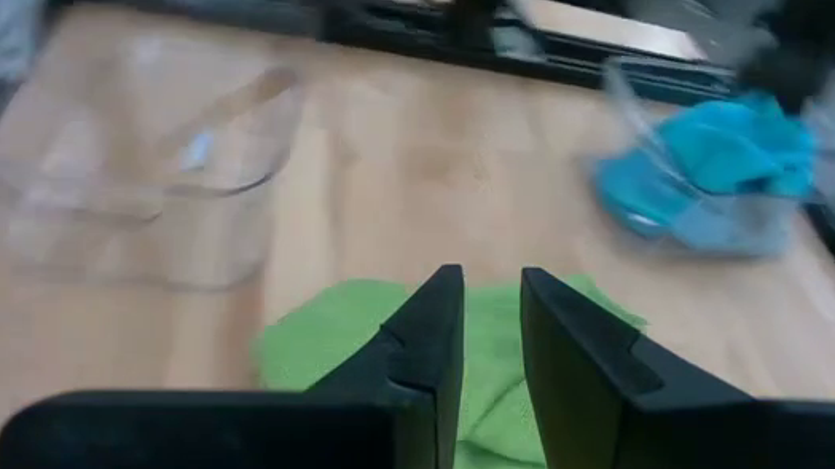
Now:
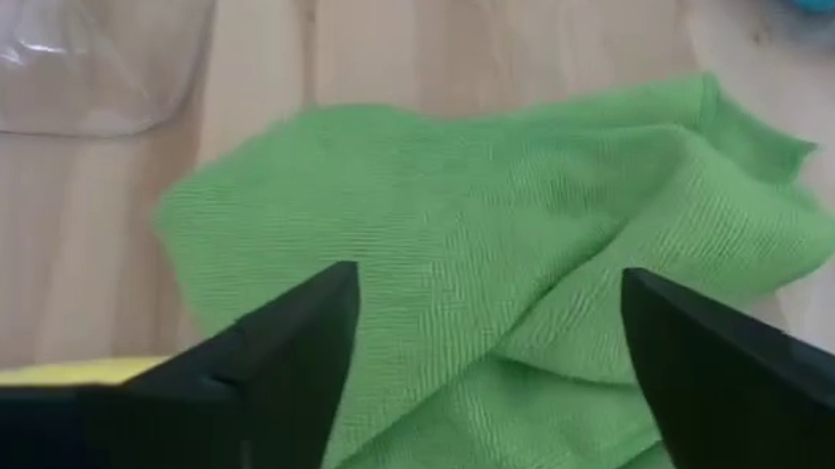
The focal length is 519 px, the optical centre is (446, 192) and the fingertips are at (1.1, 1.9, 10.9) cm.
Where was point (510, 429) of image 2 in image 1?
out of view
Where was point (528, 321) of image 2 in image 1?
[486, 419]
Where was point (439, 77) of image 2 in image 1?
[421, 265]
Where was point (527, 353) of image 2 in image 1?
[484, 439]
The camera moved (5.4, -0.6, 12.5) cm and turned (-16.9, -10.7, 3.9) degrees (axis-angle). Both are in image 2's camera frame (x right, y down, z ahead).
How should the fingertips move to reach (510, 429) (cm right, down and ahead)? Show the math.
Match in image 1: out of view, so can't triangulate
Depth by eye ≈ 15.2 cm
Right of the camera = (x - centre x) · depth / focal length = (510 - 446) · 15.2 / 519 = 1.9 cm
Down from the camera = (y - centre y) · depth / focal length = (429 - 192) · 15.2 / 519 = 6.9 cm
Offset = (right, down, depth) - fingertips = (1.9, 6.9, 15.2) - (1.1, 1.9, 10.9) = (0.8, 5.0, 4.3) cm
Would the fingertips close on that exact spot? no
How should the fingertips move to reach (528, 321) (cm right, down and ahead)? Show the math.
Match in image 1: (486, 419)
Lens distortion: small
Corrected for the turn = (486, 419) rotated by (16.9, 10.7, -3.9) degrees = (589, 251)
Disparity in y = 251 - 321 = -70 px
Pixels from centre = 251 - 192 = 59 px
Depth = (focal length · move down - pixels from centre · move ahead) / disparity = (519 · (-0.6) - 59 · 12.5) / (-70) = (-311.4 - 737.5) / (-70) = -1048.9 / (-70) = 15.0 cm
Right of the camera = (x - centre x) · depth / focal length = (528 - 446) · 15.0 / 519 = 2.4 cm
Down from the camera = (y - centre y) · depth / focal length = (321 - 192) · 15.0 / 519 = 3.7 cm
Offset = (right, down, depth) - fingertips = (2.4, 3.7, 15.0) - (1.1, 1.9, 10.9) = (1.3, 1.8, 4.1) cm
Would the fingertips close on that exact spot? no
